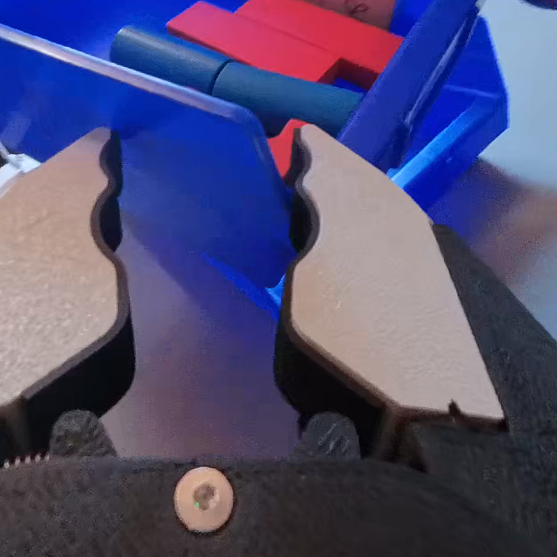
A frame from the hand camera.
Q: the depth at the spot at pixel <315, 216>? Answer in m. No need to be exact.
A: 0.10 m
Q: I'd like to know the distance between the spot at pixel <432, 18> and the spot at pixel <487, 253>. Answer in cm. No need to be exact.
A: 17 cm
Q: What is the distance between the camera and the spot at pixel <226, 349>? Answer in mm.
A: 328 mm
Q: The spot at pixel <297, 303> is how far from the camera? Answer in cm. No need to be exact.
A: 8 cm
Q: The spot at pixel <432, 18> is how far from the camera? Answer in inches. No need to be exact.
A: 7 in
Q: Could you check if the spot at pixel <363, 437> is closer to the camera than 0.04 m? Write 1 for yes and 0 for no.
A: 0
